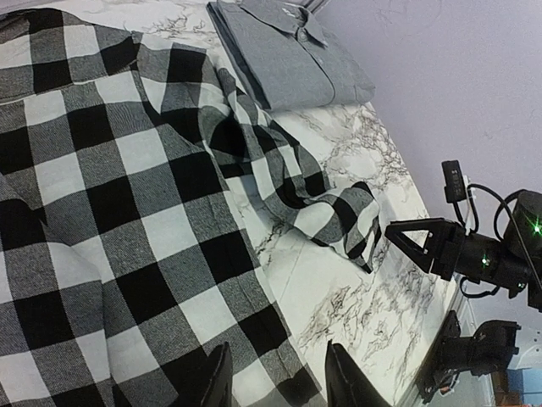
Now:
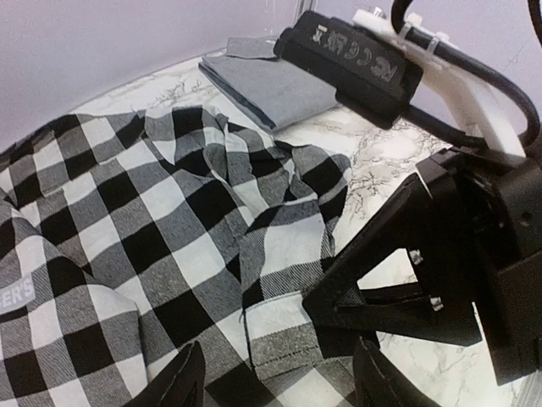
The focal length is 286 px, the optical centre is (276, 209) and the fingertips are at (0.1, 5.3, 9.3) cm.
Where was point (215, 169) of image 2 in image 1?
[206, 138]
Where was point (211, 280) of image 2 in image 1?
[178, 255]
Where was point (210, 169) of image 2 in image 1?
[202, 138]
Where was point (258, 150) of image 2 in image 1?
[255, 125]
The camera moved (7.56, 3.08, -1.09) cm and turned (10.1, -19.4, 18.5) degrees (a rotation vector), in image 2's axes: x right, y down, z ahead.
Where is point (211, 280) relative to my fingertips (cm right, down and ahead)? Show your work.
Same point in image 1: (178, 255)
Lens distortion: small
Without the rotation = (178, 255) rotated by (-10.1, 19.4, -18.5) degrees = (302, 319)
Shift in x = 302 - 211 = 91 px
Pixels from centre = 302 - 276 = 26 px
Depth = (focal length × move right - pixels from centre × move ahead) / shift = (286 × 7.56 - 26 × (-1.09)) / 91 = (2162.16 - (-28.34)) / 91 = 2190.5 / 91 = 24.1 cm
Right of the camera ≈ -5.7 cm
Down from the camera ≈ 6.2 cm
From the fingertips = (right, down, depth) - fingertips = (-5.7, 6.2, 24.1) - (0.1, 5.3, 9.3) = (-5.8, 0.9, 14.8) cm
Between the fingers? no
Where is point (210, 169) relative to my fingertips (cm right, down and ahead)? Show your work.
Same point in image 1: (202, 138)
Lens distortion: small
Without the rotation = (202, 138) rotated by (-10.1, 19.4, -18.5) degrees = (290, 201)
Shift in x = 290 - 210 = 80 px
Pixels from centre = 290 - 276 = 14 px
Depth = (focal length × move right - pixels from centre × move ahead) / shift = (286 × 7.56 - 14 × (-1.09)) / 80 = (2162.16 - (-15.26)) / 80 = 2177.42 / 80 = 27.2 cm
Right of the camera ≈ -6.4 cm
Down from the camera ≈ -3.9 cm
From the fingertips = (right, down, depth) - fingertips = (-6.4, -3.9, 27.2) - (0.1, 5.3, 9.3) = (-6.5, -9.2, 17.9) cm
Between the fingers? no
